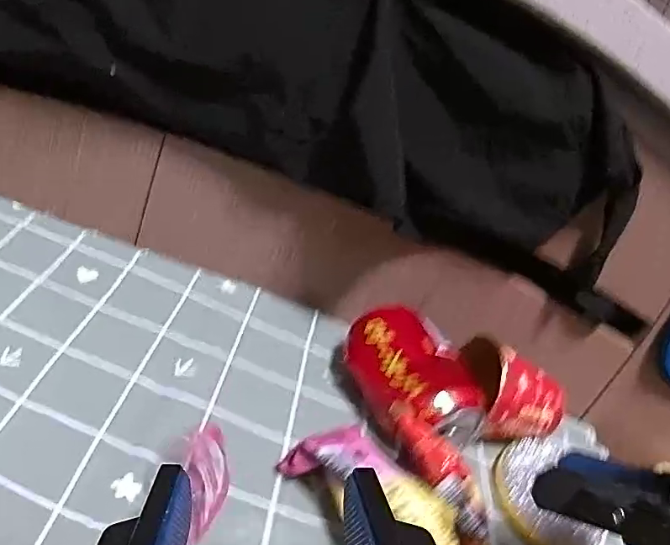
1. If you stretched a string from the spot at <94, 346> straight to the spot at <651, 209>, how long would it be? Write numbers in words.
Forty-three centimetres
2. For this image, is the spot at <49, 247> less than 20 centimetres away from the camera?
No
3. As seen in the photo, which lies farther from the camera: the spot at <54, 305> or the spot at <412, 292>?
The spot at <412, 292>
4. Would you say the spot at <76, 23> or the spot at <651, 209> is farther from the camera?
The spot at <651, 209>
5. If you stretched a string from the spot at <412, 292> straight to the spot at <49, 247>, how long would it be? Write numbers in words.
Twenty-eight centimetres
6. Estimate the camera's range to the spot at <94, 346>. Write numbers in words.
Twenty-eight centimetres
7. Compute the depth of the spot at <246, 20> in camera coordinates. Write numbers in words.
Thirty-one centimetres
